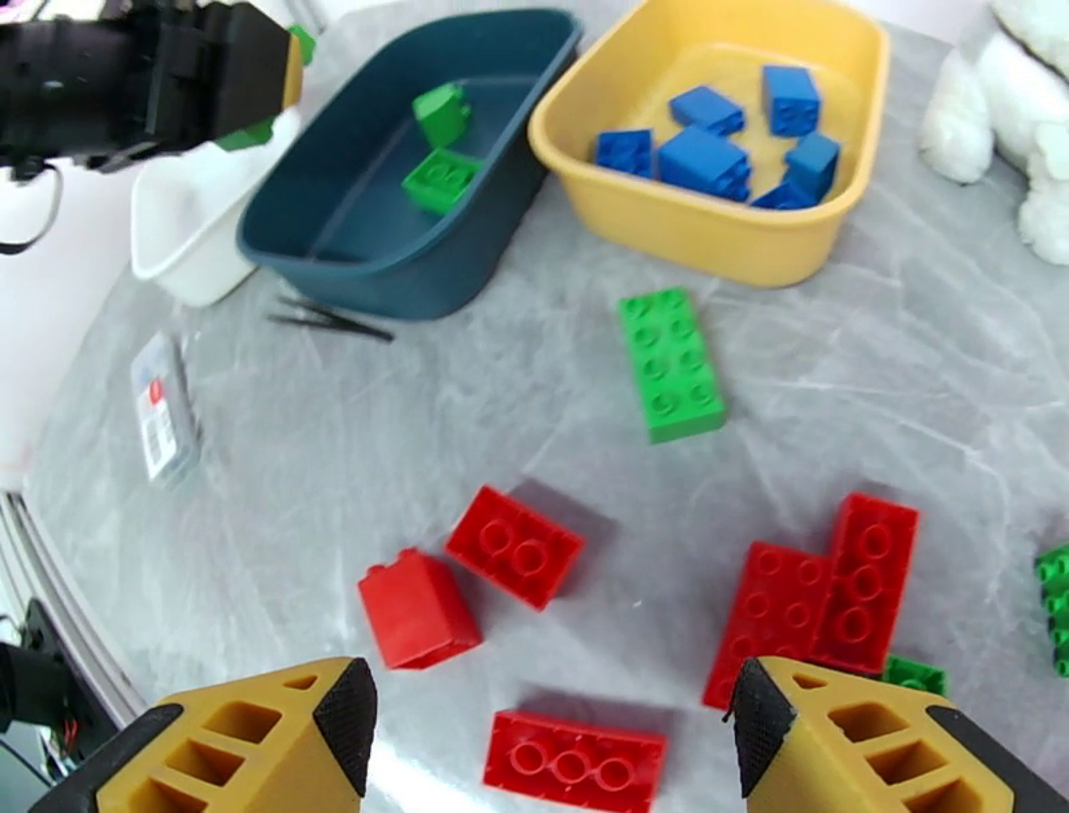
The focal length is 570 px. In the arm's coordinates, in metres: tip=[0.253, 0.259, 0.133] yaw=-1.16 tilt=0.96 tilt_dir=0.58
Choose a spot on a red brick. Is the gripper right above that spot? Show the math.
Red brick: at (576, 760)
Going straight down, the gripper lands at: (630, 677)
Error right in the picture ≈ -0.018 m
Error up in the picture ≈ -0.032 m
Picture right, in the arm's axes = (cos(yaw), sin(yaw)) = (cos(-1.16), sin(-1.16)) = (0.399, -0.917)
Picture up, in the arm's axes = (-sin(yaw), cos(yaw)) = (0.917, 0.399)
Move = error right × picture right + error up × picture up = -0.018 × (0.399, -0.917) + (-0.032) × (0.917, 0.399) = (-0.037, 0.004) m
New position = tip + move = (0.253, 0.259) + (-0.037, 0.004) = (0.216, 0.263) m
Length of the move = √((-0.037)² + 0.004²) = 0.037 m
Lined up (within 0.02 m)? 0.037 ≥ 0.02, so no
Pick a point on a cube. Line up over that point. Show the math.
Cube: at (420, 610)
Going straight down, the gripper lands at: (630, 677)
Error right in the picture ≈ -0.075 m
Error up in the picture ≈ 0.025 m
Picture right, in the arm's axes = (cos(yaw), sin(yaw)) = (cos(-1.16), sin(-1.16)) = (0.399, -0.917)
Picture up, in the arm's axes = (-sin(yaw), cos(yaw)) = (0.917, 0.399)
Move = error right × picture right + error up × picture up = -0.075 × (0.399, -0.917) + 0.025 × (0.917, 0.399) = (-0.007, 0.079) m
New position = tip + move = (0.253, 0.259) + (-0.007, 0.079) = (0.246, 0.338) m
Length of the move = √((-0.007)² + 0.079²) = 0.079 m
Already lined up (within 0.02 m)? 0.079 ≥ 0.02, so no
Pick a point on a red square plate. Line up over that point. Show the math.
Red square plate: at (515, 544)
Going straight down, the gripper lands at: (630, 677)
Error right in the picture ≈ -0.041 m
Error up in the picture ≈ 0.053 m
Picture right, in the arm's axes = (cos(yaw), sin(yaw)) = (cos(-1.16), sin(-1.16)) = (0.399, -0.917)
Picture up, in the arm's axes = (-sin(yaw), cos(yaw)) = (0.917, 0.399)
Move = error right × picture right + error up × picture up = -0.041 × (0.399, -0.917) + 0.053 × (0.917, 0.399) = (0.032, 0.059) m
New position = tip + move = (0.253, 0.259) + (0.032, 0.059) = (0.285, 0.318) m
Length of the move = √(0.032² + 0.059²) = 0.067 m
Already lined up (within 0.02 m)? 0.067 ≥ 0.02, so no
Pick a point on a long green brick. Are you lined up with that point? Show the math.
Long green brick: at (671, 361)
Going straight down, the gripper lands at: (630, 677)
Error right in the picture ≈ 0.024 m
Error up in the picture ≈ 0.124 m
Picture right, in the arm's axes = (cos(yaw), sin(yaw)) = (cos(-1.16), sin(-1.16)) = (0.399, -0.917)
Picture up, in the arm's axes = (-sin(yaw), cos(yaw)) = (0.917, 0.399)
Move = error right × picture right + error up × picture up = 0.024 × (0.399, -0.917) + 0.124 × (0.917, 0.399) = (0.123, 0.027) m
New position = tip + move = (0.253, 0.259) + (0.123, 0.027) = (0.376, 0.286) m
Length of the move = √(0.123² + 0.027²) = 0.126 m
Lined up (within 0.02 m)? 0.126 ≥ 0.02, so no
